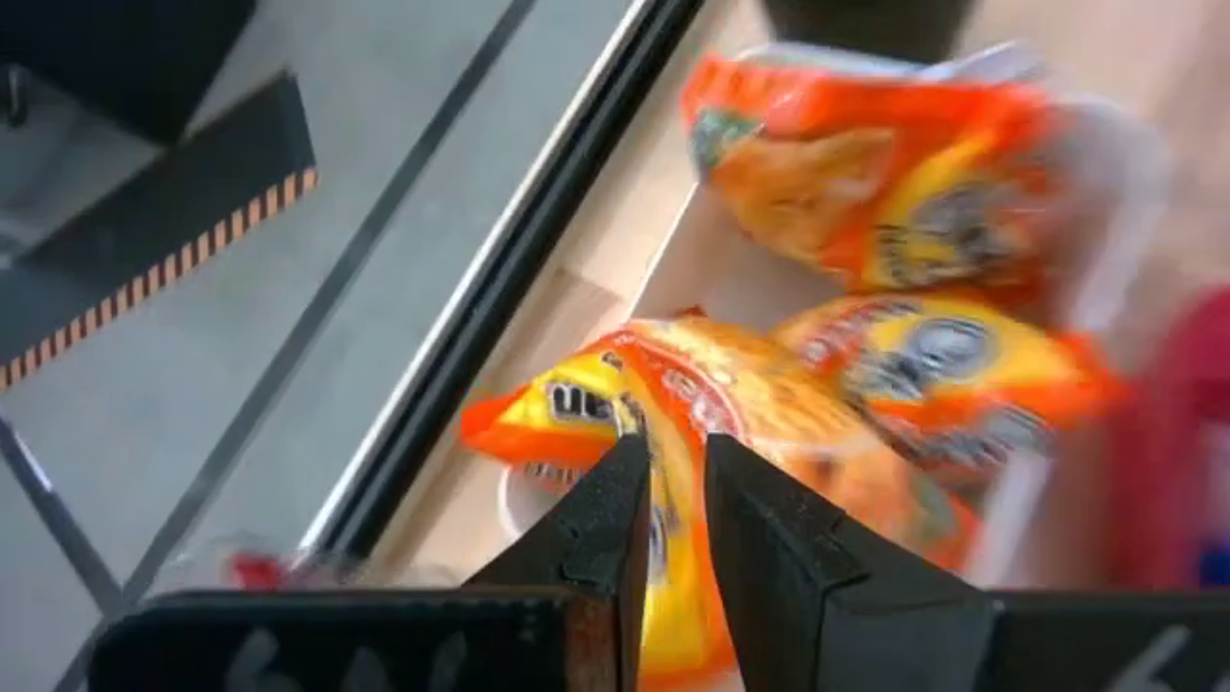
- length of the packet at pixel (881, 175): 95 millimetres
